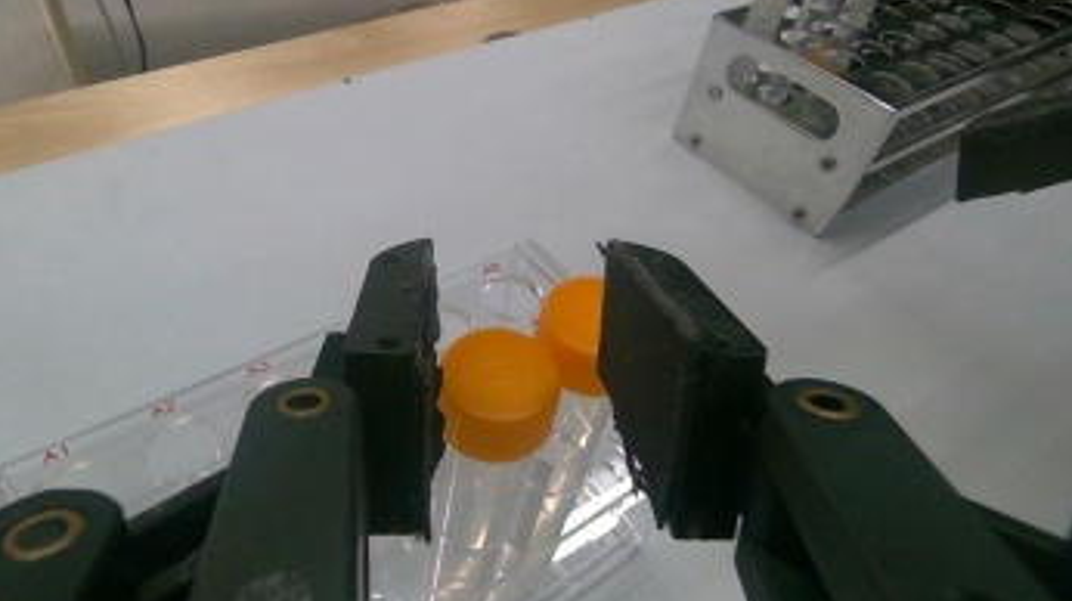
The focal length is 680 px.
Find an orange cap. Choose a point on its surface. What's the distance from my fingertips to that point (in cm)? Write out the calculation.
Where the fingertips would meet: at (511, 299), depth ≈ 11.2 cm
Orange cap: at (500, 391), depth ≈ 10.8 cm
Ahead = object depth - fingertip depth = 10.8 - 11.2 = -0.4 cm
Right of the fingertips ≈ -0.2 cm
Down from the fingertips ≈ 1.5 cm
Distance = √(ahead² + right² + down²) = √((-0.4)² + (-0.2)² + 1.5²) = 1.6 cm
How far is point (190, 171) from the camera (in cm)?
33.5
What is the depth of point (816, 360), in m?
0.28
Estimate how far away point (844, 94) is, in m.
0.29
